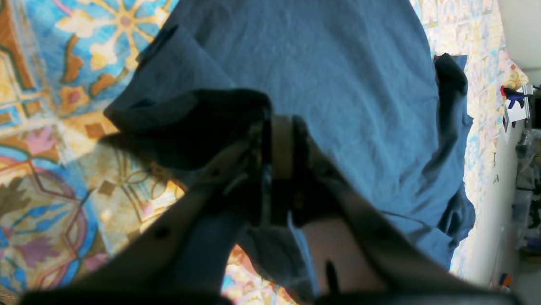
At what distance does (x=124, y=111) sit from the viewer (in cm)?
15.0

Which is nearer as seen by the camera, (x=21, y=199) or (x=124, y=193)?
(x=21, y=199)

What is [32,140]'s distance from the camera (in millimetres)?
129

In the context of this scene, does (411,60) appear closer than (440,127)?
Yes

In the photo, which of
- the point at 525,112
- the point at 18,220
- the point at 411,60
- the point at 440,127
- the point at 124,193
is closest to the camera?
the point at 18,220

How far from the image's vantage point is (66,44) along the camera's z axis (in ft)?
0.44

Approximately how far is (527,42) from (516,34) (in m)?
0.04

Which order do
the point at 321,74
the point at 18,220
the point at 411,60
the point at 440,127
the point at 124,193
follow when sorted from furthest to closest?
the point at 440,127 → the point at 411,60 → the point at 321,74 → the point at 124,193 → the point at 18,220

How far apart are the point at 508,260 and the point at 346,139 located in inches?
54.42

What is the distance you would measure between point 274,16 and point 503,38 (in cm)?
85.5

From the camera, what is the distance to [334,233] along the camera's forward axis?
7.5cm

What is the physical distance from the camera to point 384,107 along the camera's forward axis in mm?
318

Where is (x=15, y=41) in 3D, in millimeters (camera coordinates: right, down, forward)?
(-117, -51, 121)

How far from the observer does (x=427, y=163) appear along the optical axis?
394mm

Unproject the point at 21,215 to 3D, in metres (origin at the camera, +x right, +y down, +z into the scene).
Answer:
(-0.120, 0.030, 0.129)

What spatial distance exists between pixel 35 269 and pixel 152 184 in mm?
67

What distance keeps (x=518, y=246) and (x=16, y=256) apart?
1770 millimetres

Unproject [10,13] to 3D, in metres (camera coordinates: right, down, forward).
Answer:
(-0.118, -0.063, 0.119)

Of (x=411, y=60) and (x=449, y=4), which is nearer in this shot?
(x=411, y=60)

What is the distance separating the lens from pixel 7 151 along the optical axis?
0.406 ft

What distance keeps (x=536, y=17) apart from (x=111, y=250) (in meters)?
0.99

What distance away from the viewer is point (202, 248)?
7.1cm

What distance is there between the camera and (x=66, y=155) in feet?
0.45
